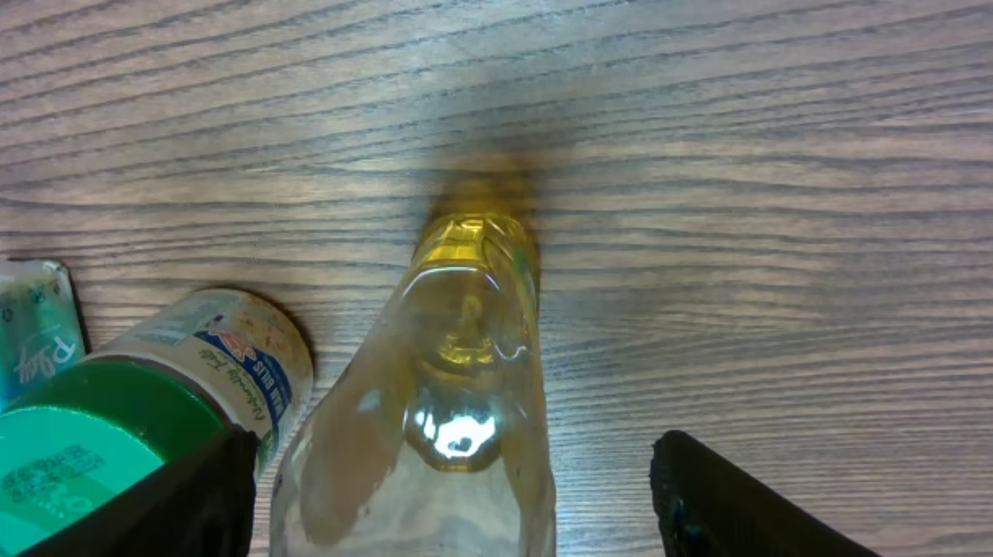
Which side of centre, right or left, is the only one the teal packet at (x=17, y=337) is present in?

left

If a hand at the photo's centre retreats from the teal packet at (x=17, y=337), does it go right or left?

right

To tow the green lid at (x=114, y=419) further from the centre of the photo, which side of it should the rope be tied to, left or right?

left

